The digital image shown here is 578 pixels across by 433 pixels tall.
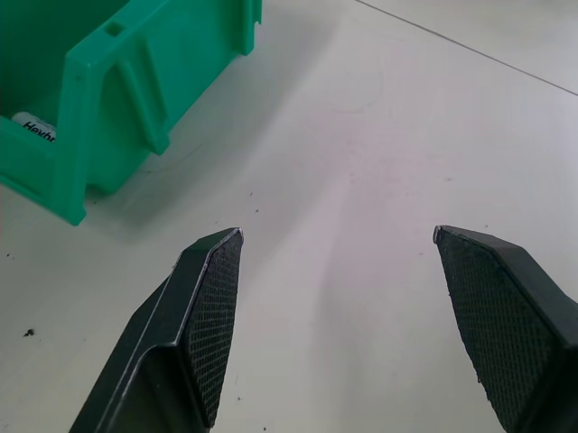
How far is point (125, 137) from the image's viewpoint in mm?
162

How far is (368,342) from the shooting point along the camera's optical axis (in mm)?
156

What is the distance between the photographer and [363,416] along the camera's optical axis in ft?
0.47

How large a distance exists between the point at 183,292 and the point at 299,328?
10.1 cm

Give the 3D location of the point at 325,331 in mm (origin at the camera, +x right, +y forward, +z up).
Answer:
(18, 157, -51)

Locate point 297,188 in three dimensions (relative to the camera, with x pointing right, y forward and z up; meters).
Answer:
(0.007, 0.193, 0.015)

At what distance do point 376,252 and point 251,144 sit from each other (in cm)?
9.1

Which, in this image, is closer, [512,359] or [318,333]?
[512,359]

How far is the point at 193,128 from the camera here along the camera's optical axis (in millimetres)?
203

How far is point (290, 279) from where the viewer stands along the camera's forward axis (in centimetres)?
16.8

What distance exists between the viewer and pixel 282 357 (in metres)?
0.15

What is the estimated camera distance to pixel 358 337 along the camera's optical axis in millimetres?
157

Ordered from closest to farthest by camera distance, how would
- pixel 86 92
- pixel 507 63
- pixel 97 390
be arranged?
pixel 97 390 → pixel 86 92 → pixel 507 63

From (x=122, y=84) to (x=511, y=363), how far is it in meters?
0.15

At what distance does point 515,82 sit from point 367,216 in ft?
0.54

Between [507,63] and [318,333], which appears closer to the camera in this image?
[318,333]

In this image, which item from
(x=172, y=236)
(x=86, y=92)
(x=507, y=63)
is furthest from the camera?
(x=507, y=63)

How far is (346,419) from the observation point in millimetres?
141

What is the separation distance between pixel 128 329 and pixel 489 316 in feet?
0.23

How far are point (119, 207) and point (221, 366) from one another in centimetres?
12.7

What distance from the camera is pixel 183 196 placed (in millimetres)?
185

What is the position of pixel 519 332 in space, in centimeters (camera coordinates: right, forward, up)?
(4.2, 6.3, -2.1)

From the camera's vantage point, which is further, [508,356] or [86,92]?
[86,92]
